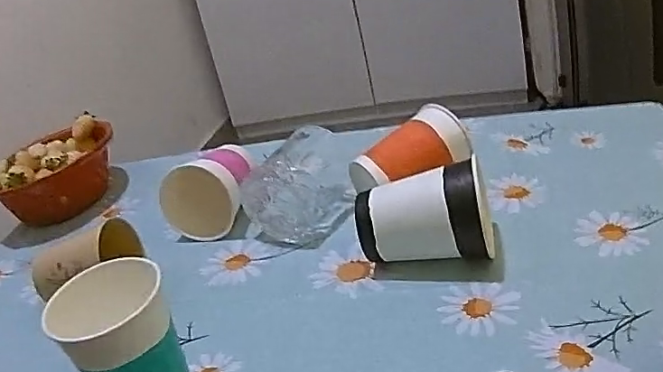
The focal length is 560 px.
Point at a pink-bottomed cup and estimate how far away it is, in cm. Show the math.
Position in the image: (203, 195)
Edge pixels: (163, 178), (241, 201)
Size in pixels = √((241 - 163)² + (201 - 178)²) = 81 px
Physical size ≈ 7.5 cm
Depth = focal length · physical size / size in pixels = 560 · 7.5 / 81 = 51.9 cm
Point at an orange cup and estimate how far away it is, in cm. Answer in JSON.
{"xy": [411, 153], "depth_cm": 44.4}
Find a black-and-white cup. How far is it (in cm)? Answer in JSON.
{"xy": [426, 213], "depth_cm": 36.6}
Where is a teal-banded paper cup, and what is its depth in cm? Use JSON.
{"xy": [122, 342], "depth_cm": 27.9}
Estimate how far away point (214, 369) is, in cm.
36.1
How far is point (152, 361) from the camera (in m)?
0.30
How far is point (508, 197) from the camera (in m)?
0.45
